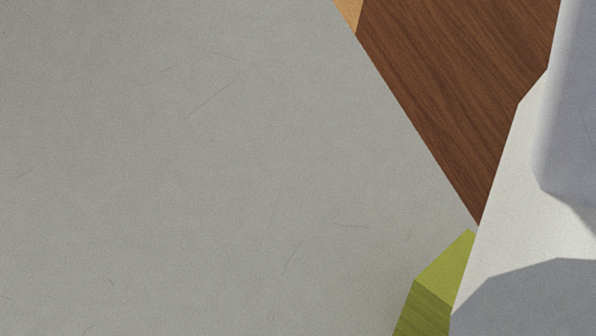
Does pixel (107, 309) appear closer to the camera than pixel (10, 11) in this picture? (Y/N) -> Y
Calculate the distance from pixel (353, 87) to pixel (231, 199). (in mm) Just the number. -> 134
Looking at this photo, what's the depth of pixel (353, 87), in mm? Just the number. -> 629
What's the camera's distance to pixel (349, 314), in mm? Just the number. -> 500
